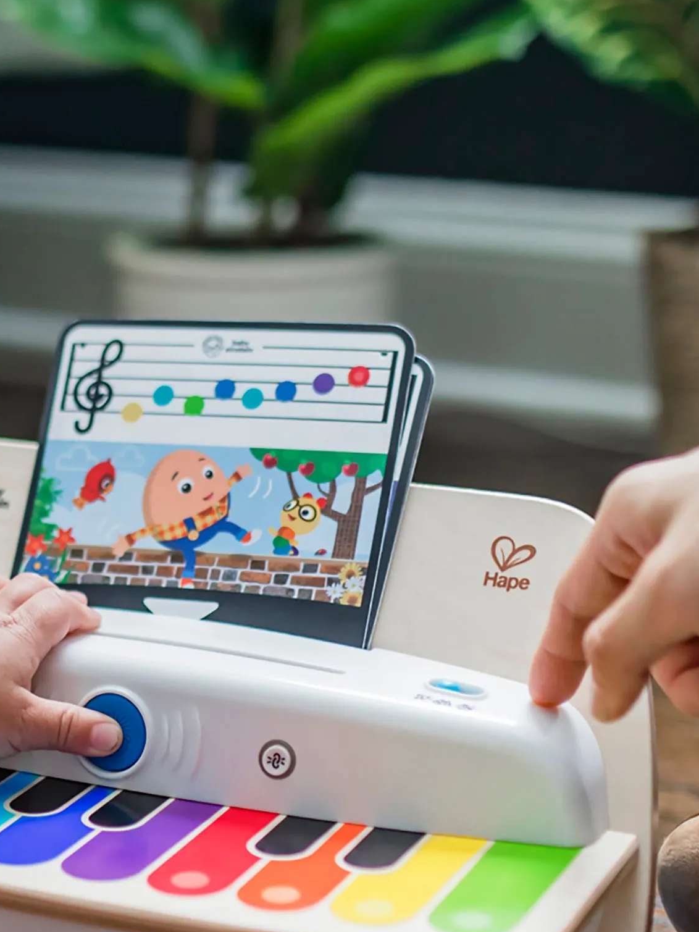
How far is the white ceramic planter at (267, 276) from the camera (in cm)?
152.7
